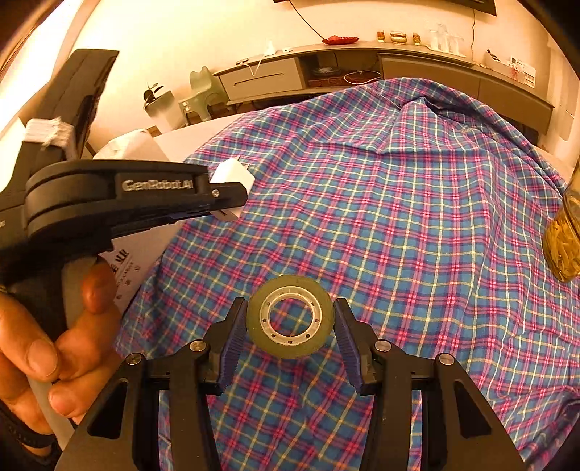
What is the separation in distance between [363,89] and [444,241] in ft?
0.887

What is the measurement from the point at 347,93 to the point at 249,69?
4.187 feet

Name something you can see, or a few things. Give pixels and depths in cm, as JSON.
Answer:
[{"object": "cloth", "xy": [399, 203], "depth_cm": 18.2}, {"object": "white adapter", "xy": [234, 174], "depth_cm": 16.5}]

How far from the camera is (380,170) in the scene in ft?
0.702

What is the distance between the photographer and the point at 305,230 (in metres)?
0.194

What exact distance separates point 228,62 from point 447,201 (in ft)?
6.516

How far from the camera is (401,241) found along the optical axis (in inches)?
6.36

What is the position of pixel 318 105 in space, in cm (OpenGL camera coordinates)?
(4.2, 20.5, -27.9)

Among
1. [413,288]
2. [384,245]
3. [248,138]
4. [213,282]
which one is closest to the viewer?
[413,288]

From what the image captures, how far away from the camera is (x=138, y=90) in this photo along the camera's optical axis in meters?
1.698

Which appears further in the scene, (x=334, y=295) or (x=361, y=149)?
(x=361, y=149)

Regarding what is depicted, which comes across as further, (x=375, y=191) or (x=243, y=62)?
(x=243, y=62)

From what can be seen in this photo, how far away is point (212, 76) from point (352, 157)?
6.451 ft

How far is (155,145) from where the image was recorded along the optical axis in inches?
6.94

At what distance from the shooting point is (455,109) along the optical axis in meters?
0.218

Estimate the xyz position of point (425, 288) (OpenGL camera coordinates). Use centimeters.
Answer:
(9.4, -3.0, -13.3)

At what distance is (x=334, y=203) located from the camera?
20.6 centimetres

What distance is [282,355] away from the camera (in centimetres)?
10.7
